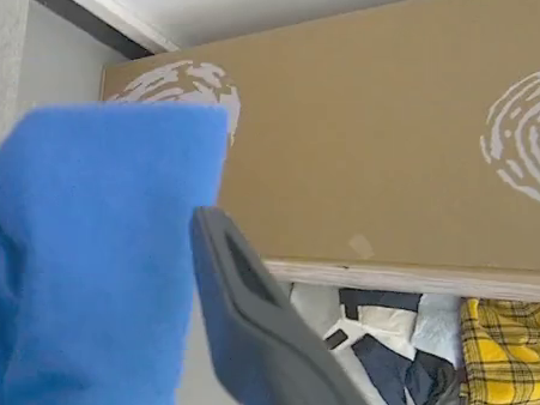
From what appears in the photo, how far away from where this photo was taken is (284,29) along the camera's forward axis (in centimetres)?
69.9

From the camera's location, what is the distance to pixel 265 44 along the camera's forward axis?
709 millimetres

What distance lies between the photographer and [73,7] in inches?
27.67

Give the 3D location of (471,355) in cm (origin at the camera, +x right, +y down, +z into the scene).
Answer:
(30.6, 24.2, 111.7)

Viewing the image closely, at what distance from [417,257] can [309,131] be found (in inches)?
6.50

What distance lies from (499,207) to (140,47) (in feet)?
1.61

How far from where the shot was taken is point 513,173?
0.57 meters

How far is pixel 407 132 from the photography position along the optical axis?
0.62 meters

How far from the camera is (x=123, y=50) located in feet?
2.74

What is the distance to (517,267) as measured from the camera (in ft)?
1.82

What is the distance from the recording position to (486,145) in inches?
22.84

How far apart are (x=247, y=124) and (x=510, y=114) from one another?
25.7cm

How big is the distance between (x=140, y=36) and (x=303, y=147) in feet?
0.93

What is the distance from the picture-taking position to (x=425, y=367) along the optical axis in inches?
45.98

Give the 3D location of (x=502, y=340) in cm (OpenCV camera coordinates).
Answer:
(35.5, 21.8, 113.0)

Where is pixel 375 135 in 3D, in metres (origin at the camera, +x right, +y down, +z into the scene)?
(0.097, -0.066, 0.632)
